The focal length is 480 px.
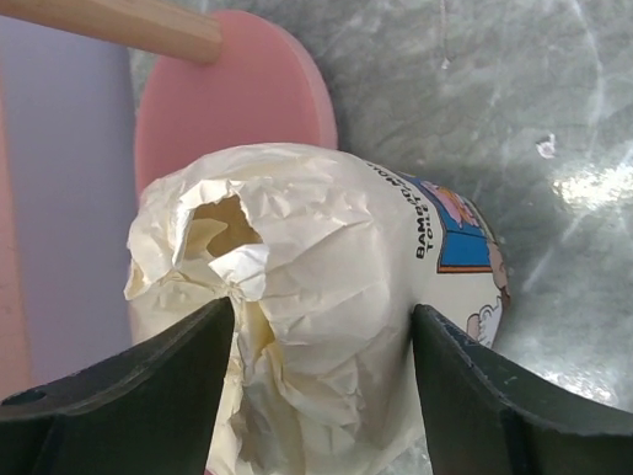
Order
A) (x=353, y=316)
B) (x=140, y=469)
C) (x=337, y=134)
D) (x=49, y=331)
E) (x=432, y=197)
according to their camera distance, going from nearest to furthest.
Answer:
(x=140, y=469) → (x=353, y=316) → (x=432, y=197) → (x=337, y=134) → (x=49, y=331)

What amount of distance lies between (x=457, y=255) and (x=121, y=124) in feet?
1.105

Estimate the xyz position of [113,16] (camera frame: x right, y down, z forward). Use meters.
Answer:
(-0.101, -0.110, 0.247)

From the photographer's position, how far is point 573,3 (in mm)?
208

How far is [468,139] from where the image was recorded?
0.793 ft

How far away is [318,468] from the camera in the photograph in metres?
0.130

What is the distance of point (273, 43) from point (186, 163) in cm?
10.6

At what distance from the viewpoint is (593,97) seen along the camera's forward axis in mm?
206

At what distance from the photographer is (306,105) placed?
0.894ft

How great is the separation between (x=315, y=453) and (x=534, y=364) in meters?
0.146

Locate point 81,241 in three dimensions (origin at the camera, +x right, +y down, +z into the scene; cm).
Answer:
(-18.4, 0.4, 38.5)

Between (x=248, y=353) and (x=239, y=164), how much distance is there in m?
0.053

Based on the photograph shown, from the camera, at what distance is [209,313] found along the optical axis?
0.429 feet

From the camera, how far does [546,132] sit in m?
0.219

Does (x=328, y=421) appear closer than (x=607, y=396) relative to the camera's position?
Yes

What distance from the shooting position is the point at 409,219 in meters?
0.144

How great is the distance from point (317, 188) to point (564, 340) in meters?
0.159

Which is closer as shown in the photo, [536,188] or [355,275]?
[355,275]

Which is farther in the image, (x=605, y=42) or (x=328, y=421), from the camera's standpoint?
(x=605, y=42)

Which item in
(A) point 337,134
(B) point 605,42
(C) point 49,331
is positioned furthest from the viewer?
(C) point 49,331

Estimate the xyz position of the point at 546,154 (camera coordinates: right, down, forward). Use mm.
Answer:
(107, -39, 219)

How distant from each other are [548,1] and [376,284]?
0.564 ft

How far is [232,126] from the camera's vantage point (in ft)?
1.009
